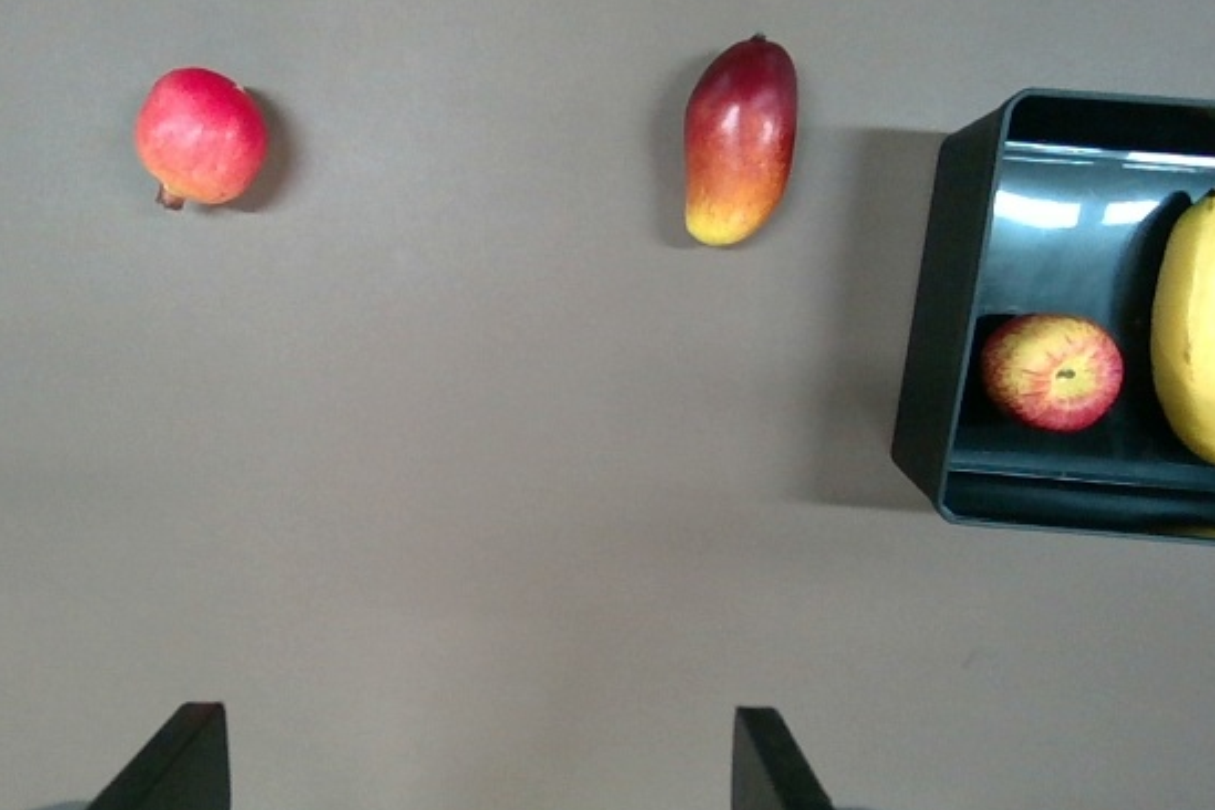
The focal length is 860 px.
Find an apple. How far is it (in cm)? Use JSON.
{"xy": [1050, 368], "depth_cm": 51.0}
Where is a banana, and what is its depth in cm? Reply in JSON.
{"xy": [1193, 308], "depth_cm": 52.1}
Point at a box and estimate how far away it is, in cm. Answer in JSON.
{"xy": [1061, 195], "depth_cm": 55.7}
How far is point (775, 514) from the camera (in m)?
0.605
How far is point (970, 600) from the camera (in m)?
0.612
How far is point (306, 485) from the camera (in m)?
0.618
